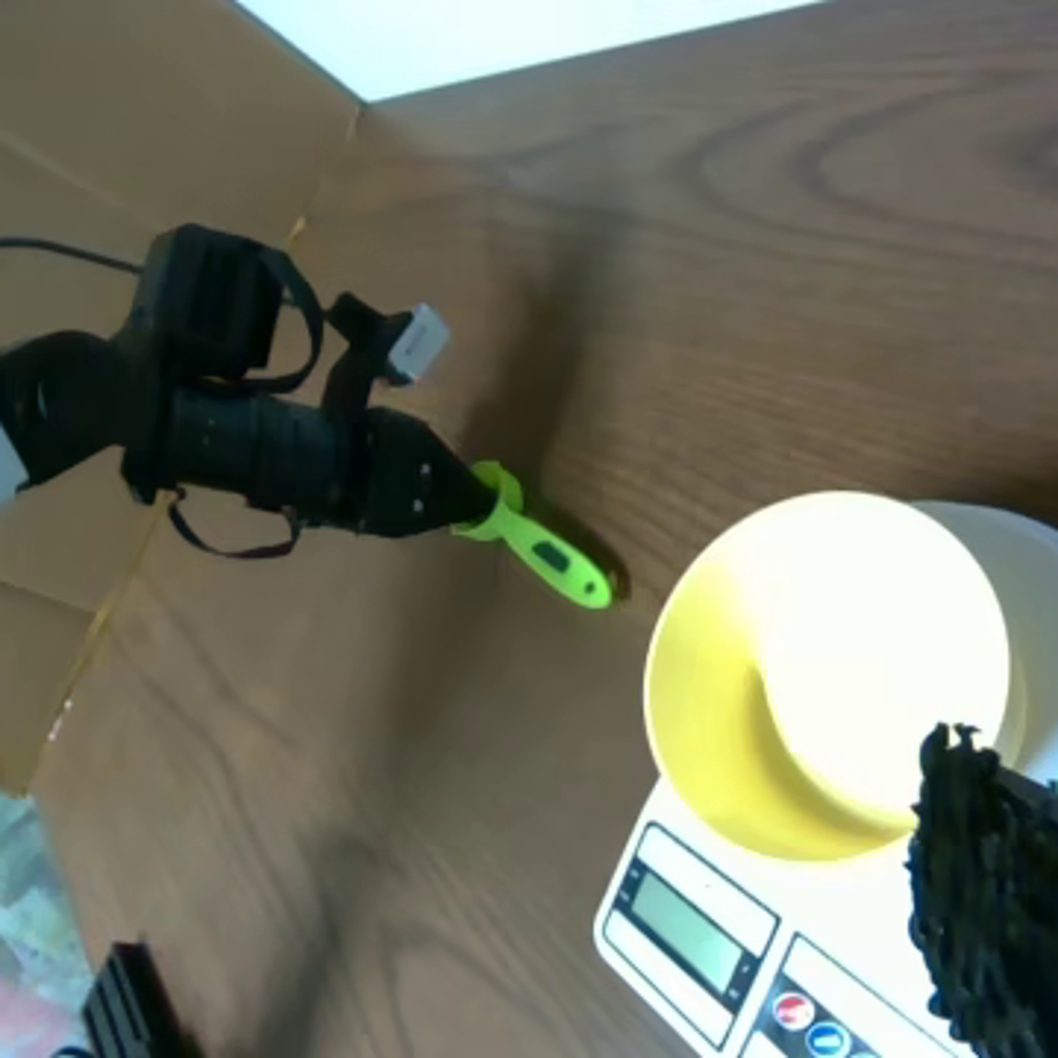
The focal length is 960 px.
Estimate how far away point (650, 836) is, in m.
0.389
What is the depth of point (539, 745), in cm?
48.3
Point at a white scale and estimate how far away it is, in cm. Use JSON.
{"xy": [756, 944], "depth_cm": 34.0}
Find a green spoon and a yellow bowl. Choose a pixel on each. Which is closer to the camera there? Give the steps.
Green spoon: at (568, 571), depth ≈ 49.4 cm
Yellow bowl: at (830, 648), depth ≈ 33.3 cm
Depths: 33.3 < 49.4
Closer: yellow bowl
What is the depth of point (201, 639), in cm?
82.6
